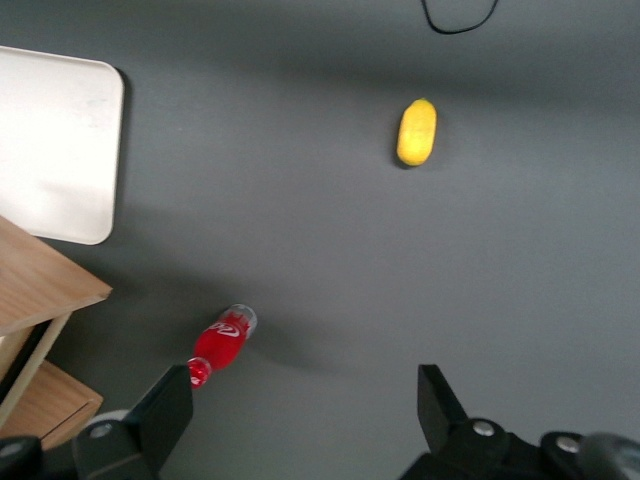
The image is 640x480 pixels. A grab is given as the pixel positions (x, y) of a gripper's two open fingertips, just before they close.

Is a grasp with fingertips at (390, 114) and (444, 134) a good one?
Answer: Yes

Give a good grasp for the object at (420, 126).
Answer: [[391, 130], [437, 136]]

